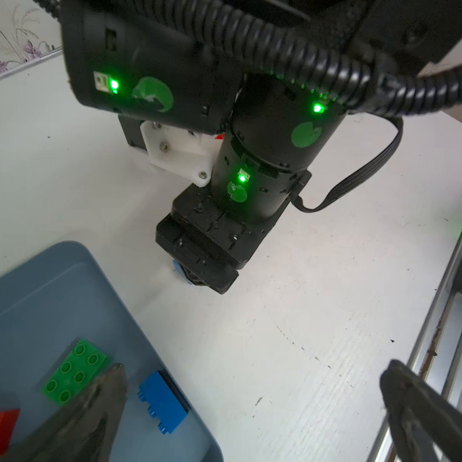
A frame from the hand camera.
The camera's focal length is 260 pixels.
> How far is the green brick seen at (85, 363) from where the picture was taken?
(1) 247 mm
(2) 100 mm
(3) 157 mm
(1)
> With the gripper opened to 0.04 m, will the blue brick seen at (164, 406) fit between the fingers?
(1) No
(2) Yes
(2)
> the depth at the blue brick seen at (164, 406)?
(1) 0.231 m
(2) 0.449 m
(1)
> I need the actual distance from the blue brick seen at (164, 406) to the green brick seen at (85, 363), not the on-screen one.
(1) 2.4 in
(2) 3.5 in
(2)
